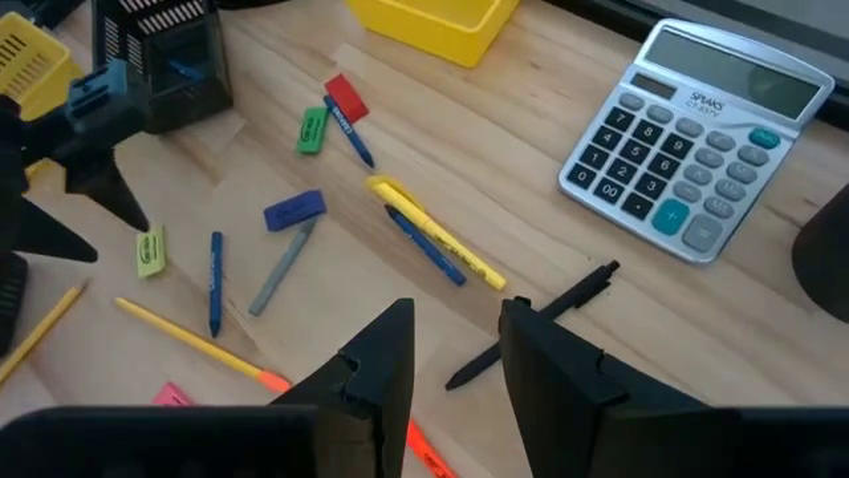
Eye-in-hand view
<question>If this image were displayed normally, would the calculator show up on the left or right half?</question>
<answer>Right.</answer>
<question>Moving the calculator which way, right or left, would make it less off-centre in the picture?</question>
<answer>Left.</answer>
